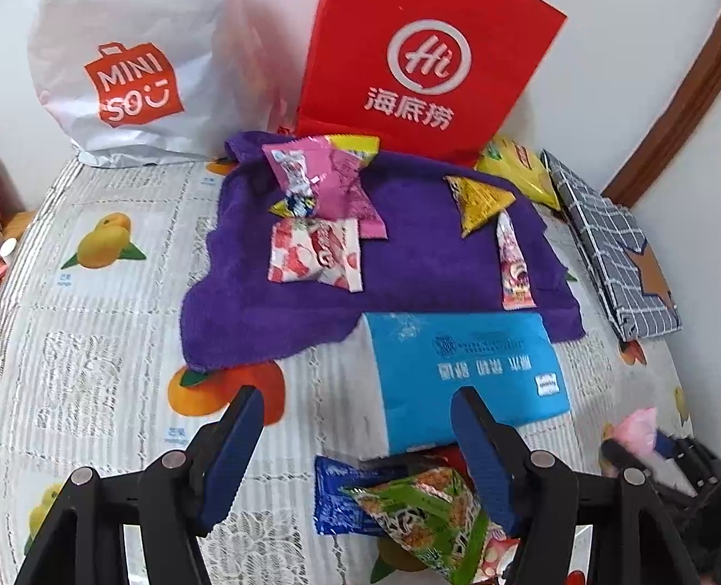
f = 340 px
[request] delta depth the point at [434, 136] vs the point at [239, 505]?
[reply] Looks like 0.182 m.
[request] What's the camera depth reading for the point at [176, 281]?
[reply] Maybe 0.242 m.
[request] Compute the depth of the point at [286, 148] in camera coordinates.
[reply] Estimated at 0.276 m.
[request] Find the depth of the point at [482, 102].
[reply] Its depth is about 0.314 m.
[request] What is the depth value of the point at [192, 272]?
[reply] It's 0.250 m away.
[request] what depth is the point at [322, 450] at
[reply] 0.208 m from the camera.
